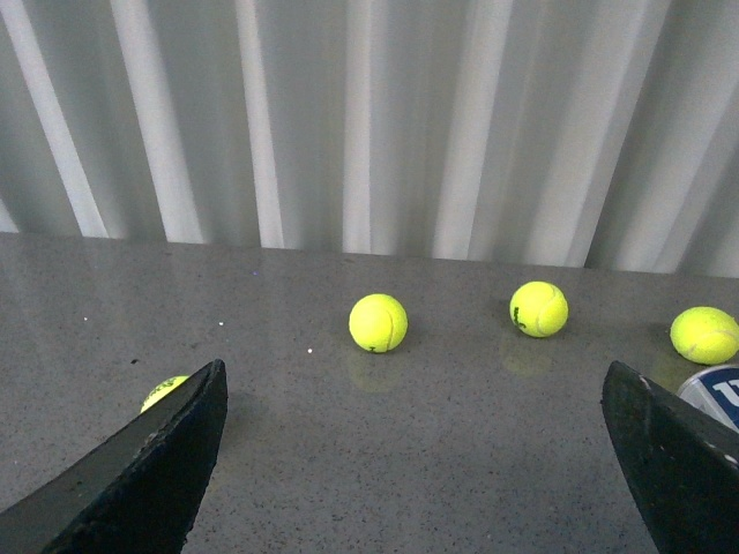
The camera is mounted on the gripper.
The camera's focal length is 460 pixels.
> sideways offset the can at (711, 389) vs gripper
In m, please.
0.235 to the right
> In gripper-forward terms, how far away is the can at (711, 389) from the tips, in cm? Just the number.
16.6
